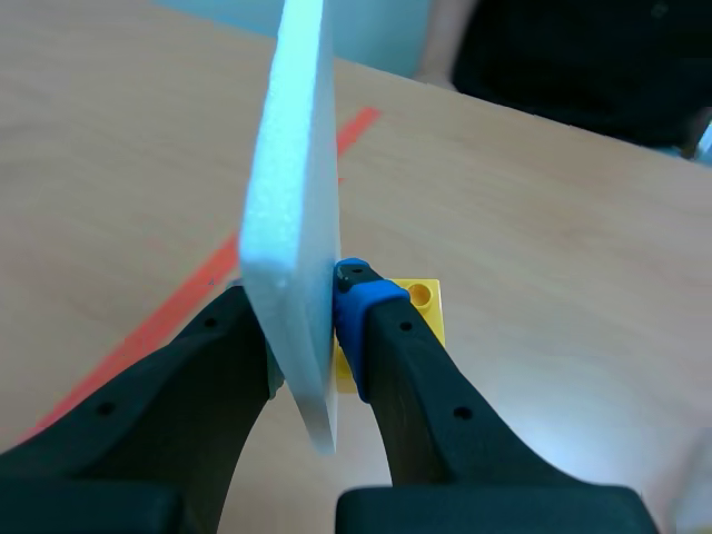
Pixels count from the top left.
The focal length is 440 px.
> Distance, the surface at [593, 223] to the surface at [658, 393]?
0.161 meters
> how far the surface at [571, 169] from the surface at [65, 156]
0.473 meters
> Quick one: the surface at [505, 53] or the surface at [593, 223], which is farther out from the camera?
The surface at [505, 53]
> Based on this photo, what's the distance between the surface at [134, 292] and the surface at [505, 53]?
0.598 meters
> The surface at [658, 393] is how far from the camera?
0.277 meters
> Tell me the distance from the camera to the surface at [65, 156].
0.376 meters
